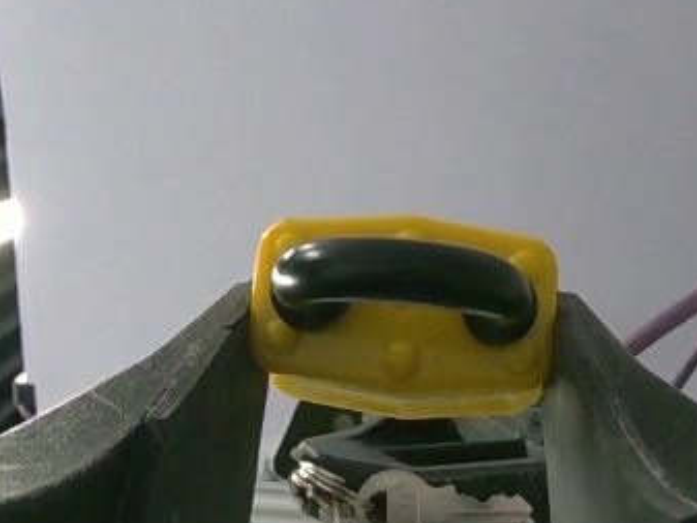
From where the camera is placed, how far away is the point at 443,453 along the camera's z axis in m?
0.253

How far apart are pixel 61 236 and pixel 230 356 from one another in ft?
2.758

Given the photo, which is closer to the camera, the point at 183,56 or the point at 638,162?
the point at 638,162

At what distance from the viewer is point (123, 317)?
93.4 cm

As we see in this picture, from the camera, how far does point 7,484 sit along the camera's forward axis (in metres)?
0.070

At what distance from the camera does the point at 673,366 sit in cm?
81.8

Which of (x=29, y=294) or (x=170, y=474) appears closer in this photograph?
(x=170, y=474)

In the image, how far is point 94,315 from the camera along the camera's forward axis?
0.942 metres

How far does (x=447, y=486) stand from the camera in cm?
22.9

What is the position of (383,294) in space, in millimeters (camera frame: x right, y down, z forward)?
(5, 4, 122)

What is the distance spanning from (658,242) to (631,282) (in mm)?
45

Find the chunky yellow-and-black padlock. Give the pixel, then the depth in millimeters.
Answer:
(404,315), 132 millimeters

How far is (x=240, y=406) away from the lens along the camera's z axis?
4.70 inches

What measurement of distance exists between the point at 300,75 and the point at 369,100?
64 mm

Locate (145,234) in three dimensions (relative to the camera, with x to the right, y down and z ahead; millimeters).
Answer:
(-193, -28, 892)

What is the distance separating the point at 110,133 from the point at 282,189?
170 mm

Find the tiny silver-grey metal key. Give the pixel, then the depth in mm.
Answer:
[408, 507], 222 mm

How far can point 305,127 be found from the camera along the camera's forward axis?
0.811 meters

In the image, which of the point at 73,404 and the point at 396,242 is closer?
the point at 73,404
